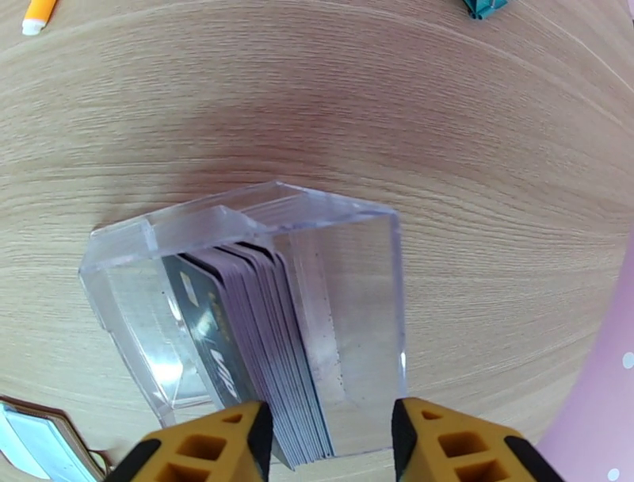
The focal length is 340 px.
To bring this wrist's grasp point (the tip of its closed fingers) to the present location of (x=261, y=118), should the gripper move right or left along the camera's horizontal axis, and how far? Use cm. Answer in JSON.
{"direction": "left", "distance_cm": 2.9}

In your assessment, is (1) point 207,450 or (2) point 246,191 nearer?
(1) point 207,450

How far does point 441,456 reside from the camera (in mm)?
58

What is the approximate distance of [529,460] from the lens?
0.160 ft

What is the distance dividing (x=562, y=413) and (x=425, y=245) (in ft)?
1.25

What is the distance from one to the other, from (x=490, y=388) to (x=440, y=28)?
0.833ft

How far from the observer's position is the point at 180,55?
0.11 meters

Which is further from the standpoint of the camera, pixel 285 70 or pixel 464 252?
pixel 464 252

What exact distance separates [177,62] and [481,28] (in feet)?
0.50

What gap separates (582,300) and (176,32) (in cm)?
35.3

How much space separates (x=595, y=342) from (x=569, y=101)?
28.1 centimetres

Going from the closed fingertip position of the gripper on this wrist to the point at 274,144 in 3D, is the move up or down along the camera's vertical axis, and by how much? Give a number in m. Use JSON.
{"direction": "up", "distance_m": 0.092}

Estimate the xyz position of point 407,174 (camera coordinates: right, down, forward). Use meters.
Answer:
(0.037, -0.035, 0.150)

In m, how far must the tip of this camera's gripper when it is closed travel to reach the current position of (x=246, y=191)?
0.09

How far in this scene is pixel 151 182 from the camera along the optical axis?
12.3 cm

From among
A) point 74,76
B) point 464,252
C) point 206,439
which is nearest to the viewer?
point 206,439

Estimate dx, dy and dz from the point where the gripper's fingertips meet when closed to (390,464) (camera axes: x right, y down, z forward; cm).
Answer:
(5.0, 13.0, 13.9)

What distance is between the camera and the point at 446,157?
0.15 m

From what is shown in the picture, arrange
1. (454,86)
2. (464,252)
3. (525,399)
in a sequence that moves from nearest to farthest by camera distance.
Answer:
(454,86), (464,252), (525,399)

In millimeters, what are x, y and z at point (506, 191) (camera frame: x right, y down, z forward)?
(103, -33, 169)

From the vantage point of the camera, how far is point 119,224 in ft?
0.40

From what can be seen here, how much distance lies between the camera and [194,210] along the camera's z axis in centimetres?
12.5

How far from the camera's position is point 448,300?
18.2cm

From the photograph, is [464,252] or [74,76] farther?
[464,252]

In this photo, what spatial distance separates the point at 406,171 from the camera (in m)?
0.15

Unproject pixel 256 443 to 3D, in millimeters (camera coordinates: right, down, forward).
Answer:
(-18, 49, 72)

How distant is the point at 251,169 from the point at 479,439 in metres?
0.12
